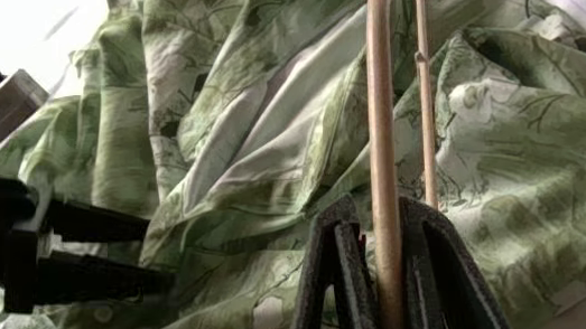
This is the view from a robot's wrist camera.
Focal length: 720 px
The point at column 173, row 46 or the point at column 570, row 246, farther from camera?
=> point at column 173, row 46
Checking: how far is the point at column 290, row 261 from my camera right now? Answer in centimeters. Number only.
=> 44.4
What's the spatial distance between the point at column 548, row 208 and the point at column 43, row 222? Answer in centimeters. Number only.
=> 28.9
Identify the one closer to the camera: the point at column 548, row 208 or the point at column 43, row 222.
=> point at column 548, row 208
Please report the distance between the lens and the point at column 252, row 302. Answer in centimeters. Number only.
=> 42.2
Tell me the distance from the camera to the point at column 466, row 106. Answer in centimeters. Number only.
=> 39.3
